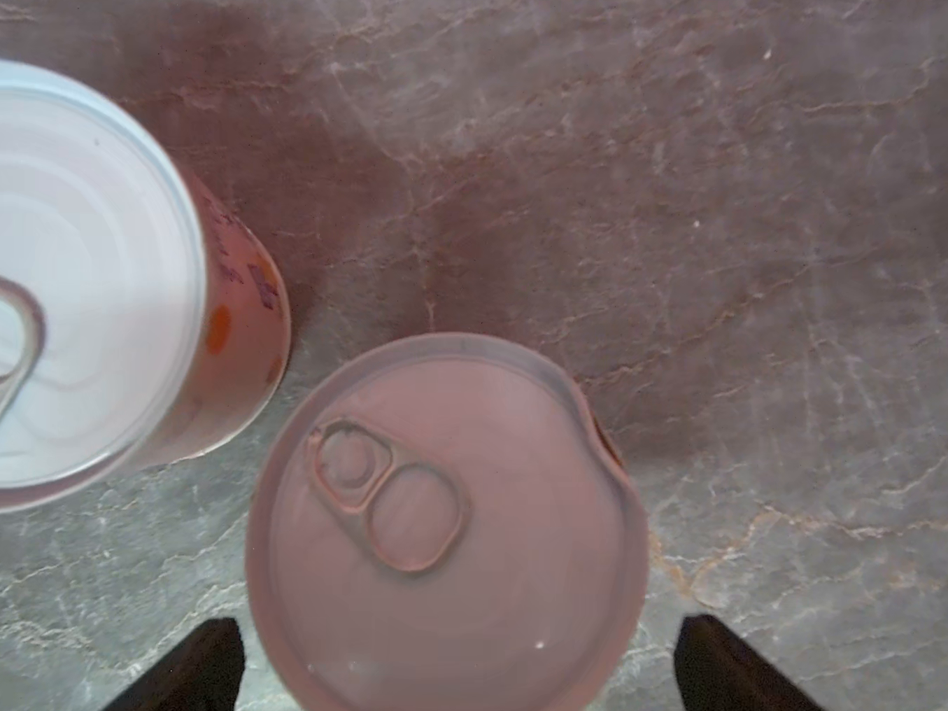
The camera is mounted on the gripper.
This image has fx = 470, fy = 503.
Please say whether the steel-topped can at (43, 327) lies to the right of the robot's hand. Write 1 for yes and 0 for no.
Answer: 0
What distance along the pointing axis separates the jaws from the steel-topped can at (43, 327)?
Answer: Roughly 17 mm
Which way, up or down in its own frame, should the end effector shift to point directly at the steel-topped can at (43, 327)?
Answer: Up
